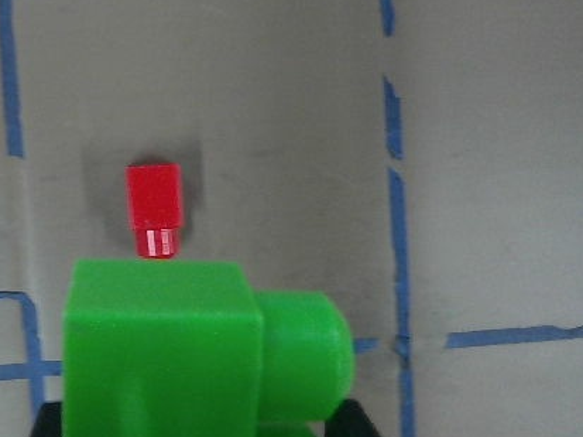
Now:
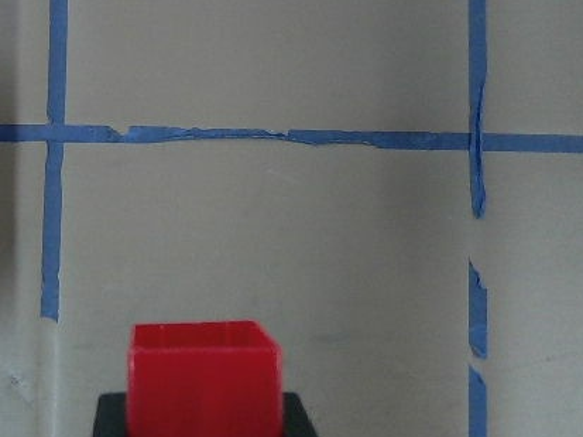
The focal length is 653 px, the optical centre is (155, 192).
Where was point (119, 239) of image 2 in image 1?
[72, 80]
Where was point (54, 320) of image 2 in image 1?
[20, 157]
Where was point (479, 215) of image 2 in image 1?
[389, 33]
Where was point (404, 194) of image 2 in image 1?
[323, 18]
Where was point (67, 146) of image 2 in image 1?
out of view
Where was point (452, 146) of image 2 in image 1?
out of view
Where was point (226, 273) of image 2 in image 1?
[171, 103]
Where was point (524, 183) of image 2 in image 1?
[427, 0]
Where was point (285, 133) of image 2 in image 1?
out of view
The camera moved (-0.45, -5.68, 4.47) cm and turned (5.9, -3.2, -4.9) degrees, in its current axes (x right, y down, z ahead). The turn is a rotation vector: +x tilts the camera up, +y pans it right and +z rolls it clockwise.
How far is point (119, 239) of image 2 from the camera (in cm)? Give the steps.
Same point in image 1: (72, 80)
Lens distortion: small
Without the rotation = (72, 80) rotated by (-5.9, 3.2, 4.9) degrees = (116, 144)
Parallax in y = 144 - 239 = -95 px
Pixels from centre = 144 - 192 = -48 px
Depth = (focal length * move down - pixels from centre * move ahead) / parallax = (653 * (-5.68) - (-48) * 4.47) / (-95) = (-3709.04 - (-214.56)) / (-95) = -3494.48 / (-95) = 36.8 cm
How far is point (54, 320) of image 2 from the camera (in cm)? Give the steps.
Same point in image 1: (20, 157)
Lens distortion: small
Without the rotation = (20, 157) rotated by (-5.9, 3.2, 4.9) degrees = (58, 215)
Parallax in y = 215 - 320 = -105 px
Pixels from centre = 215 - 192 = 23 px
Depth = (focal length * move down - pixels from centre * move ahead) / parallax = (653 * (-5.68) - 23 * 4.47) / (-105) = (-3709.04 - 102.81) / (-105) = -3811.85 / (-105) = 36.3 cm
